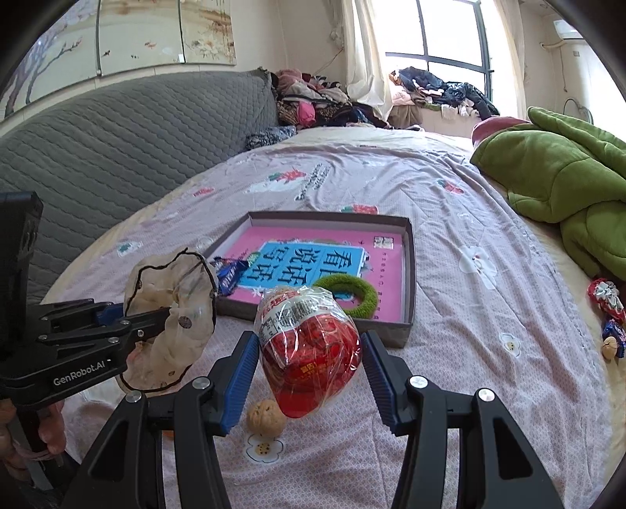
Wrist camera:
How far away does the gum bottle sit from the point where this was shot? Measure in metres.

no gum bottle in this image

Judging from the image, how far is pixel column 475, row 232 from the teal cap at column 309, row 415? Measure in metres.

teal cap not found

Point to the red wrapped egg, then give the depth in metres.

column 309, row 345, 0.106 m

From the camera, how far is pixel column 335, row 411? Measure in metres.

around 0.179 m

